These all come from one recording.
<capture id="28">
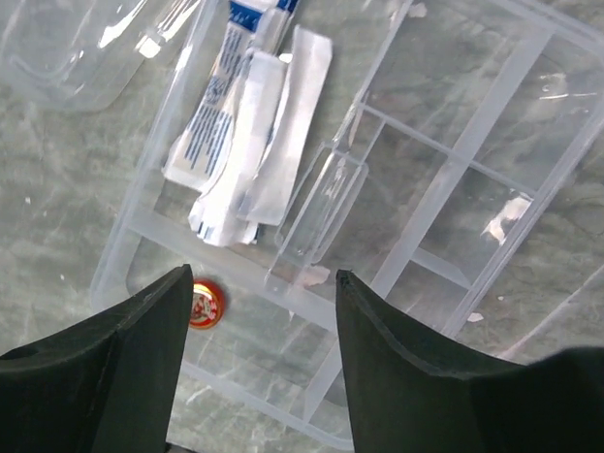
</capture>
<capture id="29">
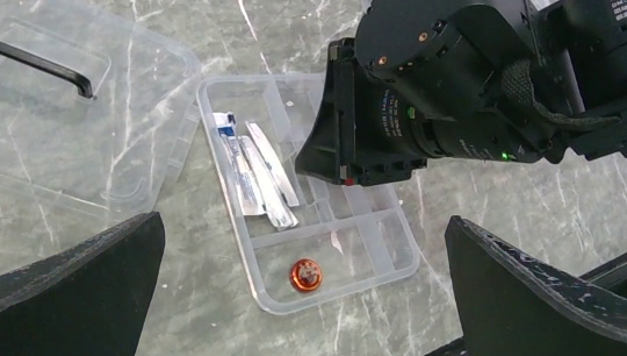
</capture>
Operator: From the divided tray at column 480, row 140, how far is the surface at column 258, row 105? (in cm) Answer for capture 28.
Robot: approx. 9.8 centimetres
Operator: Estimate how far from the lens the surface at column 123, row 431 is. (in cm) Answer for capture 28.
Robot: approx. 8.3 centimetres
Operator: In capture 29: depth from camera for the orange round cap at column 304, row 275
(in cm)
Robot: approx. 40.5 centimetres
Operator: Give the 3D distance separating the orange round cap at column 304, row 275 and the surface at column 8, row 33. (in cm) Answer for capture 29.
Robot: approx. 30.1 centimetres
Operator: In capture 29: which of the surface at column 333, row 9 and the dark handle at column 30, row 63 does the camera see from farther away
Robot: the surface at column 333, row 9
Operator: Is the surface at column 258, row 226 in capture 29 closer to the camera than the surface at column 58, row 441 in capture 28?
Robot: no
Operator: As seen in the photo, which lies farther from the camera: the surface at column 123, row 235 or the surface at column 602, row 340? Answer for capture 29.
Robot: the surface at column 123, row 235
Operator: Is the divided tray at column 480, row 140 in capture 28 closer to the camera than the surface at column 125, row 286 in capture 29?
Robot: no
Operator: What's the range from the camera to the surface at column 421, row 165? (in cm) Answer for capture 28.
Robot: approx. 19.3 centimetres
